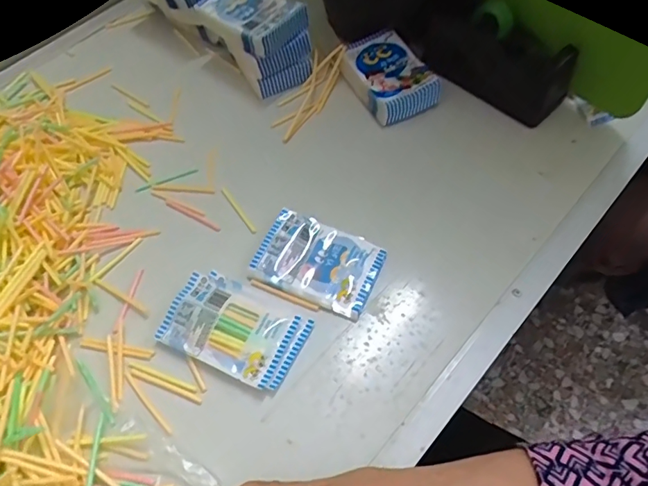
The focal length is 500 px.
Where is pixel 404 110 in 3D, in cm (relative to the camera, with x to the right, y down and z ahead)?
(8.5, -14.0, 52.1)

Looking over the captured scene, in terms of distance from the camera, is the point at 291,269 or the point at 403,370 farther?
the point at 291,269

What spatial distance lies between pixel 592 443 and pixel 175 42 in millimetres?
589

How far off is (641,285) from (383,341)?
34.32 inches

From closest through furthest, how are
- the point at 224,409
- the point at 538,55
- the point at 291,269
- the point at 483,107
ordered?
the point at 224,409, the point at 291,269, the point at 538,55, the point at 483,107

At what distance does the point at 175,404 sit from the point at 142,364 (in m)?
0.04

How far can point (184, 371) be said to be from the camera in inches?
15.56

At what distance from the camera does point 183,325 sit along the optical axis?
0.41 m

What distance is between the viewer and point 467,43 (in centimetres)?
50.7

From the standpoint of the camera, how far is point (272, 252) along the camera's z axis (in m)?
0.44

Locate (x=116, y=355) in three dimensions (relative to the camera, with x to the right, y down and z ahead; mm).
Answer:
(-168, 91, 402)

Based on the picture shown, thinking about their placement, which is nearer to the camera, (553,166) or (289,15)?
(289,15)

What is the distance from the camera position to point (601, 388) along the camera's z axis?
100.1cm

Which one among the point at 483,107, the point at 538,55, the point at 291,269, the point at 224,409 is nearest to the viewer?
the point at 224,409

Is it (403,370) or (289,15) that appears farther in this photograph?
(289,15)

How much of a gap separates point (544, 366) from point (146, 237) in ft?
2.92

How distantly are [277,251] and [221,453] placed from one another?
0.552ft

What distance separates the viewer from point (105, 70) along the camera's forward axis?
22.94 inches

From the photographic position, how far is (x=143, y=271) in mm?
449

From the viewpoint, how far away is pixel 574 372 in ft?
3.37

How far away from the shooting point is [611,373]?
101.6cm

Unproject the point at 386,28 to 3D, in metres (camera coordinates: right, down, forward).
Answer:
(0.069, -0.239, 0.551)

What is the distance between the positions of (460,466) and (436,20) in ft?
1.42
